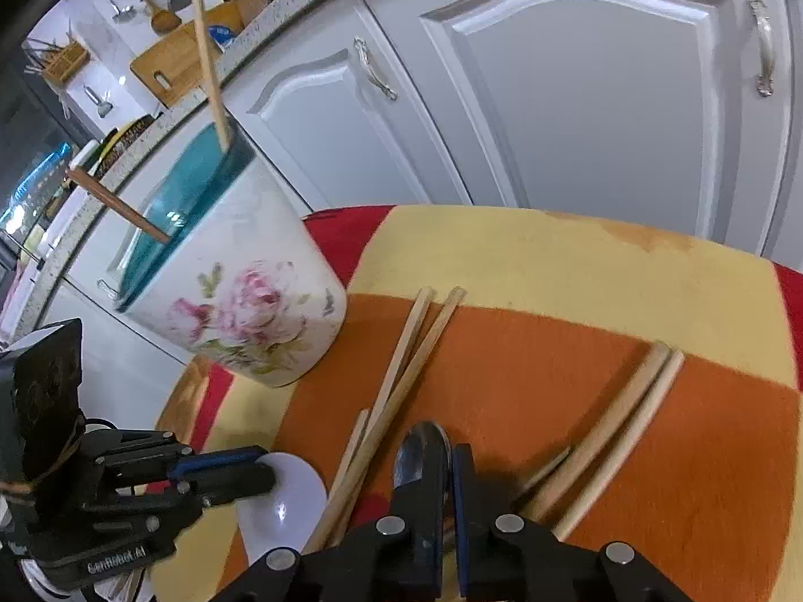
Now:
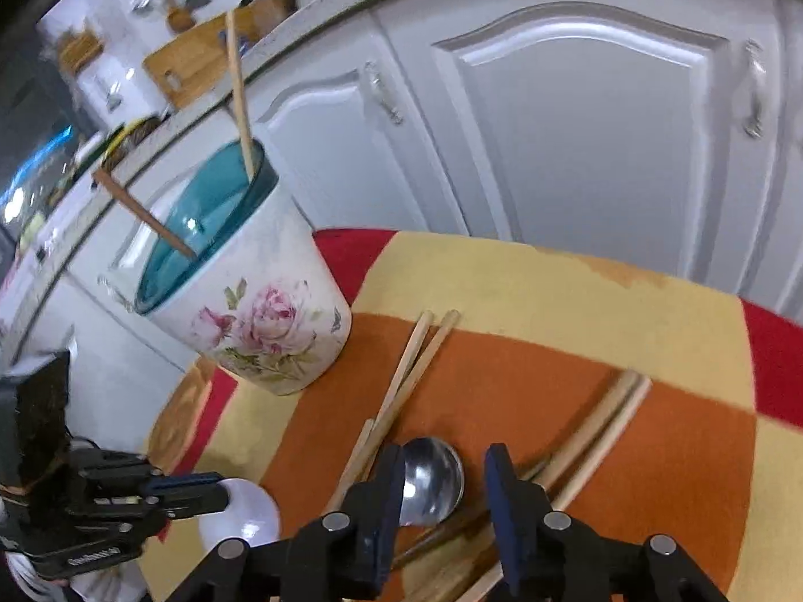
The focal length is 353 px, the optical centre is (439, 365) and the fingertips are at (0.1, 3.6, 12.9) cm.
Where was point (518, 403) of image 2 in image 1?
[535, 384]
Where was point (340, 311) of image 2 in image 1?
[333, 294]
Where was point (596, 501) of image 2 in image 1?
[630, 491]
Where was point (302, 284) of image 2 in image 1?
[286, 266]
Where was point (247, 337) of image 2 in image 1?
[229, 326]
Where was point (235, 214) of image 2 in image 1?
[207, 194]
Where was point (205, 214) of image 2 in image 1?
[186, 202]
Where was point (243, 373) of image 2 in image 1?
[232, 366]
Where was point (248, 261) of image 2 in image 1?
[222, 243]
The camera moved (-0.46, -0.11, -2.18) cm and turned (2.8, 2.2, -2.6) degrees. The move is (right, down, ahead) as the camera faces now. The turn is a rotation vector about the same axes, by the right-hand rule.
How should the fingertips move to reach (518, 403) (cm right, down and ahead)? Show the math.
Same point in image 1: (535, 384)
Lens distortion: small
With the camera's turn undone = (535, 384) rotated by (-2.8, -2.2, 2.6) degrees = (520, 405)
Shift in x = 520 - 518 = 2 px, too small to triangulate
Estimated depth ≈ 16.7 cm
Right of the camera = (x - centre x) · depth / focal length = (518 - 439) · 16.7 / 353 = 3.7 cm
Down from the camera = (y - centre y) · depth / focal length = (403 - 365) · 16.7 / 353 = 1.8 cm
From the fingertips = (right, down, depth) - fingertips = (3.7, 1.8, 16.7) - (0.1, 3.6, 12.9) = (3.6, -1.8, 3.8) cm
Is that point where the fingertips would close? no
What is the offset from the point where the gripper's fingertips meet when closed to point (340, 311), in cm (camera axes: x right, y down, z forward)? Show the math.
Same point in image 1: (333, 294)
Lens distortion: small
With the camera's turn undone = (333, 294) rotated by (-2.8, -2.2, 2.6) degrees = (322, 306)
Shift in x = 322 - 340 = -18 px
Pixels from centre = 322 - 439 = -117 px
Depth = (focal length · move right - pixels from centre · move ahead) / shift = (353 · (-0.46) - (-117) · (-2.18)) / (-18) = (-162.38 - 255.06) / (-18) = -417.44 / (-18) = 23.2 cm
Right of the camera ≈ -6.7 cm
Down from the camera ≈ -3.7 cm
From the fingertips = (right, down, depth) - fingertips = (-6.7, -3.7, 23.2) - (0.1, 3.6, 12.9) = (-6.8, -7.3, 10.3) cm
Is that point where the fingertips would close? no
